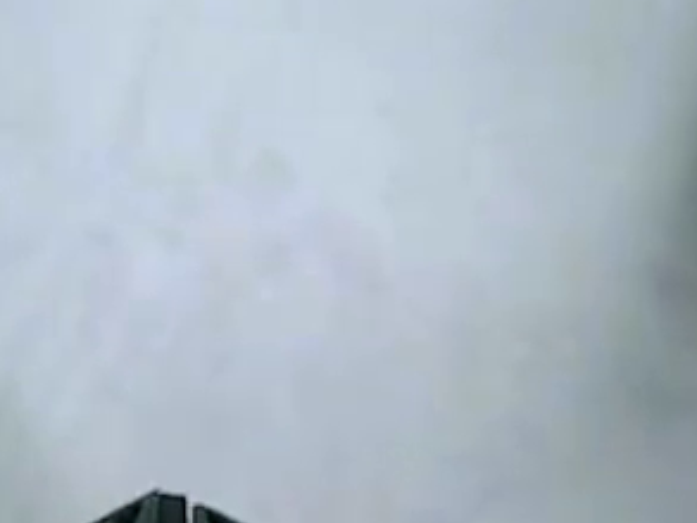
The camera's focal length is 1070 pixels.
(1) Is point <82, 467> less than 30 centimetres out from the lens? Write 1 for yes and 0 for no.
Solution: 1
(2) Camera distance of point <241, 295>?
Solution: 20.3 centimetres.
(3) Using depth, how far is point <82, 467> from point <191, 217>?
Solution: 5.7 centimetres.
